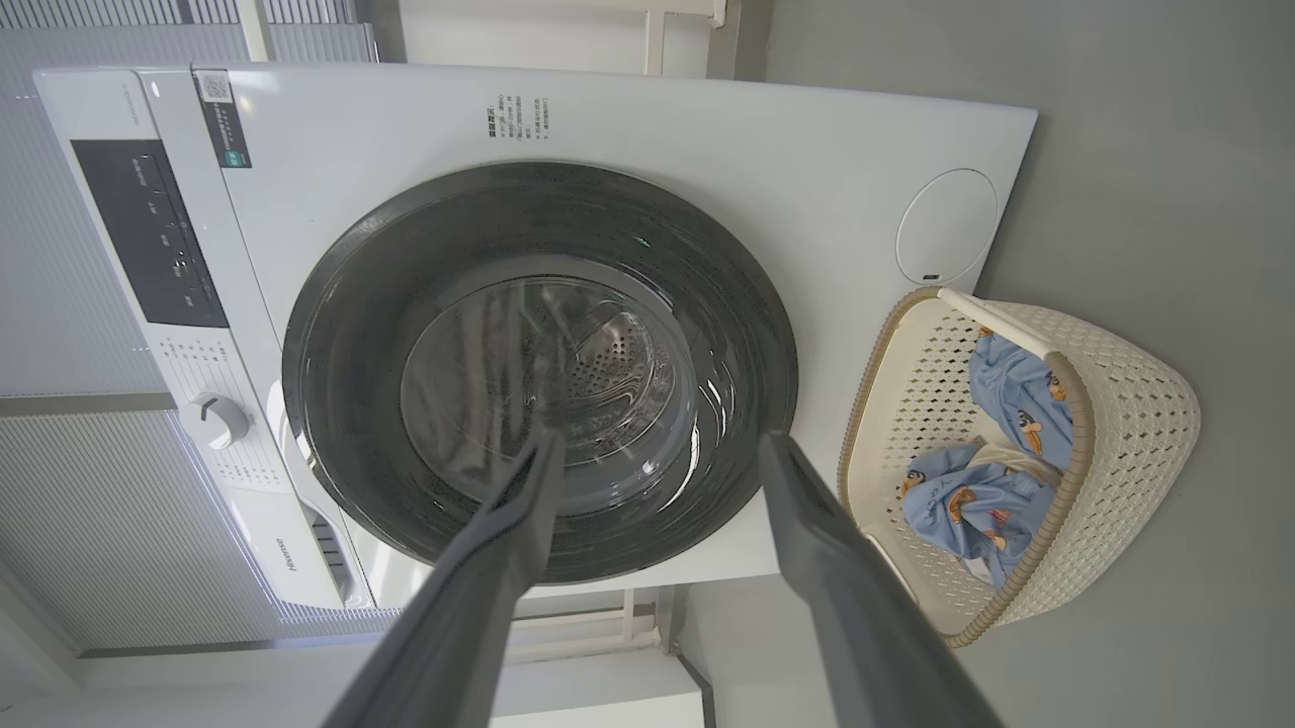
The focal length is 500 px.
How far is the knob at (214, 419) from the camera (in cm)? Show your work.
True span ≈ 5.2 cm
Endpoints: (196, 396), (232, 443)
Span in the image = √((232 - 196)² + (443 - 396)²) = 59 px
Depth = focal length · true span / span in the image = 500 · 5.2 / 59 = 44.1 cm
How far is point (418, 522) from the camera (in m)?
0.514
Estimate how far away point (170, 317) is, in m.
0.402
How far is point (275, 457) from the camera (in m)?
0.478
